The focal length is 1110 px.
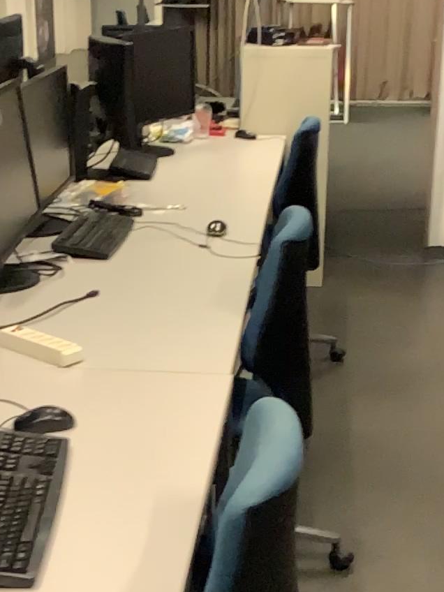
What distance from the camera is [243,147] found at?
472 cm

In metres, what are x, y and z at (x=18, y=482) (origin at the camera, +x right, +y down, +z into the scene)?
(-0.31, 0.28, 1.66)

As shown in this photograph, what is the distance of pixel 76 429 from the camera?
1916mm

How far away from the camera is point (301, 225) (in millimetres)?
2643

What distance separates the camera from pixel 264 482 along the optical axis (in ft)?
4.76

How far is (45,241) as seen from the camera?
3.09 meters

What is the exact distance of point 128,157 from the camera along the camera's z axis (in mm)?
4061

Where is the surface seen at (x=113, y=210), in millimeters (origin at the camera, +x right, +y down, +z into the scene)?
(-340, -267, 3489)

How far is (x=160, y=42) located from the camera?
4.78 meters

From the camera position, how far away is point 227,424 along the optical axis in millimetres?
1981

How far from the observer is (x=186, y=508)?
64.5 inches
